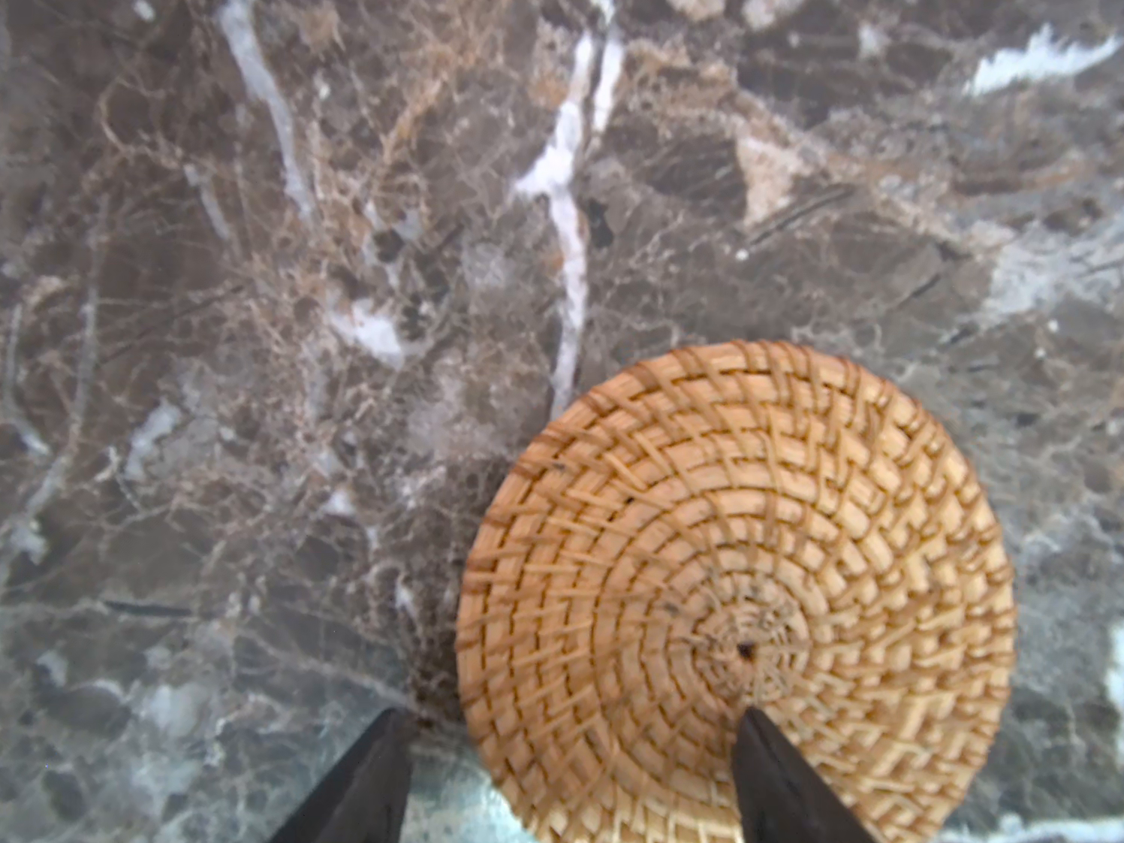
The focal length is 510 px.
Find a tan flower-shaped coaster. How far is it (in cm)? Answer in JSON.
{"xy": [738, 542], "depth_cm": 9.4}
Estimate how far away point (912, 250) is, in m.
0.097
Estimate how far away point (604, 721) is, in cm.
9.5
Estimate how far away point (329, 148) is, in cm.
9.4
